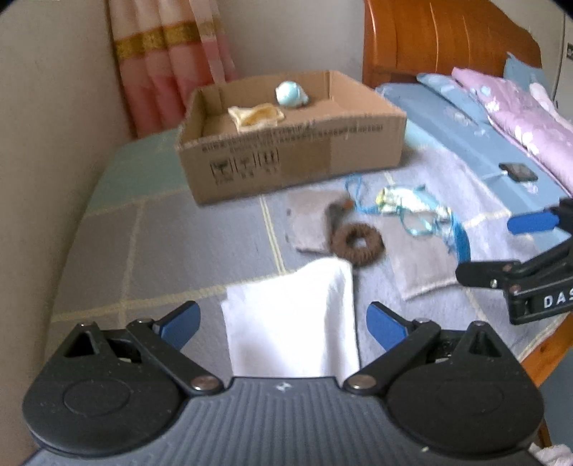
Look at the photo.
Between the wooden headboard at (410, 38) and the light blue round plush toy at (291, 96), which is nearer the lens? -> The light blue round plush toy.
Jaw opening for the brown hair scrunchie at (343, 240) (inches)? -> 1.7 in.
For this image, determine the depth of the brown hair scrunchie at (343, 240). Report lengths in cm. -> 22.1 cm.
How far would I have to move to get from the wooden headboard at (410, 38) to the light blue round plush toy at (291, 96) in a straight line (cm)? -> 94.7 cm.
